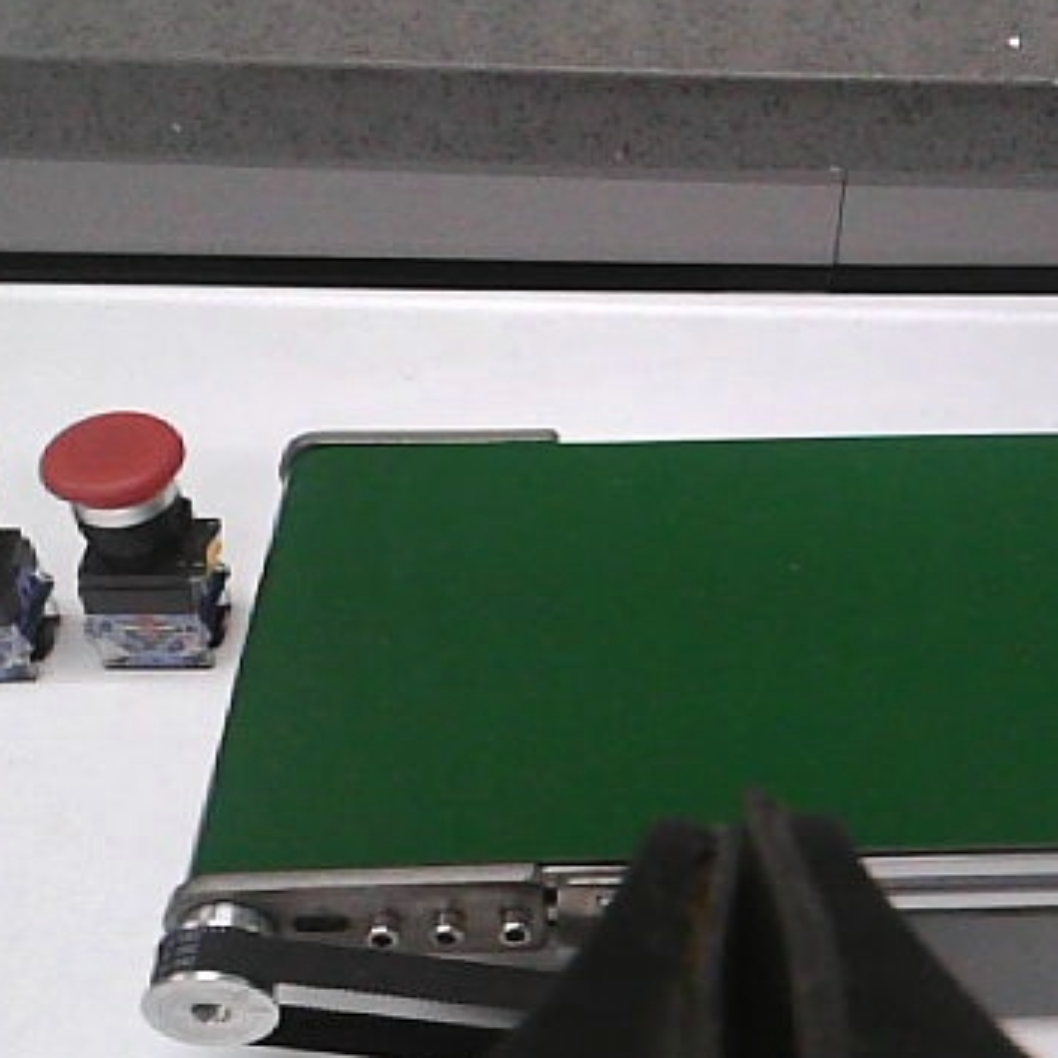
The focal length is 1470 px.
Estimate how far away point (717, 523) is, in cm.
41.0
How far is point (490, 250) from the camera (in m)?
0.608
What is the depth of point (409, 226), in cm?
59.9
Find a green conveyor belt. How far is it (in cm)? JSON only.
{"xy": [526, 651], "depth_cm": 37.3}
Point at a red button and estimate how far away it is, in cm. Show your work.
Position in the image: (112, 463)
Endpoints: (43, 460), (181, 460)
Apparent size = 181 − 43 = 138 px
Physical size ≈ 3.8 cm
Depth = focal length × physical size ÷ apparent size = 1470 × 3.8 ÷ 138 = 40.5 cm
